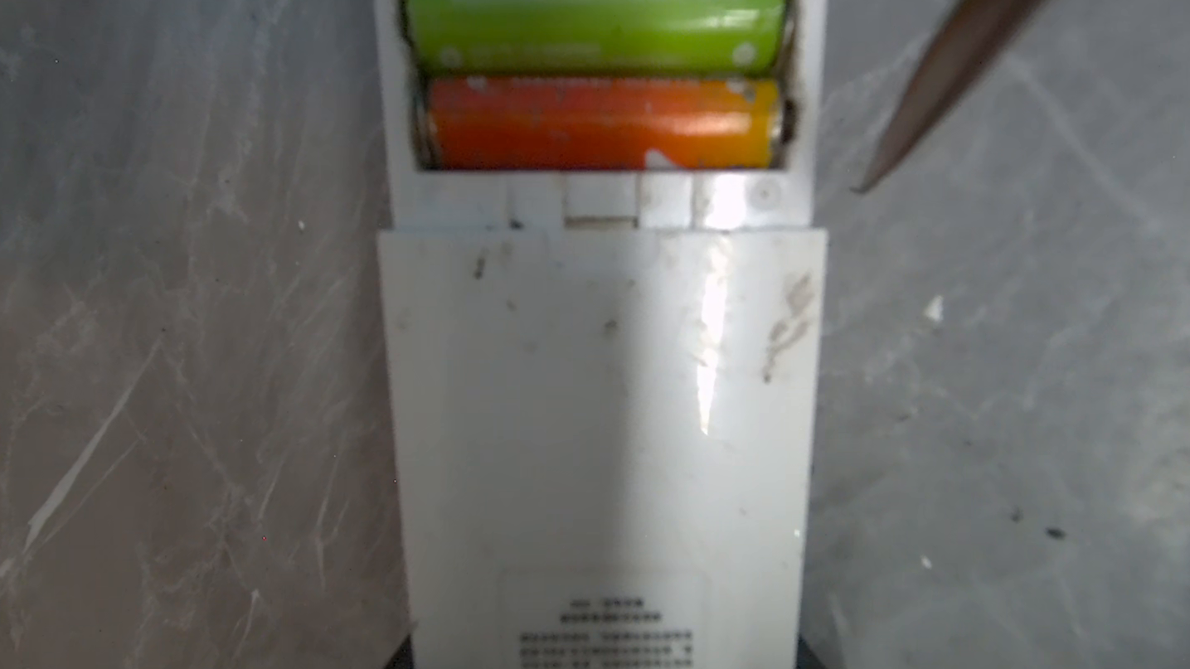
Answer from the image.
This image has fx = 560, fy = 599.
After mirroring the image left-to-right, would the orange battery at column 490, row 123 sit to the right or left of the green battery at column 684, row 23?

right

In the camera view, does sliding the orange battery at column 490, row 123 away from the green battery at column 684, row 23 mean moving it left or right?

left

